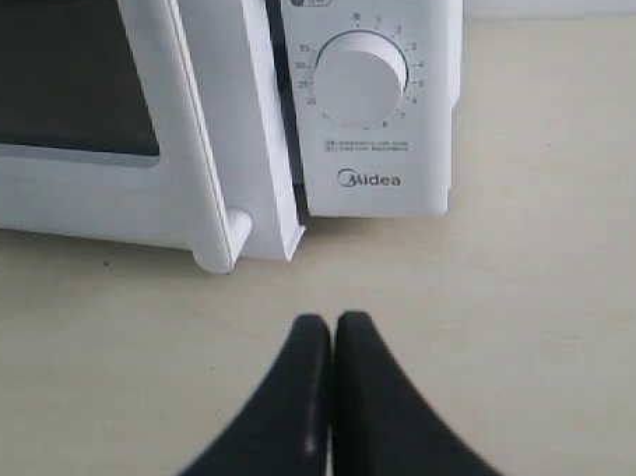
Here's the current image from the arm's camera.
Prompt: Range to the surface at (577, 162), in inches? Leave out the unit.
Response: 17.5

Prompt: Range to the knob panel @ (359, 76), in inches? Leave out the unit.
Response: 12.8

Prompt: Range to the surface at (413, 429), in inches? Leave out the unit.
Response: 3.2

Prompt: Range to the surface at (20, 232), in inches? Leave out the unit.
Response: 17.8

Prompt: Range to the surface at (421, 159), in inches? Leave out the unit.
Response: 14.2

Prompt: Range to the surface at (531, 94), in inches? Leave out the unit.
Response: 20.3

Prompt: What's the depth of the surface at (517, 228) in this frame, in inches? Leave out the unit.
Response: 15.8

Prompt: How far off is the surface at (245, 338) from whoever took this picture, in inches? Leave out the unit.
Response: 14.2

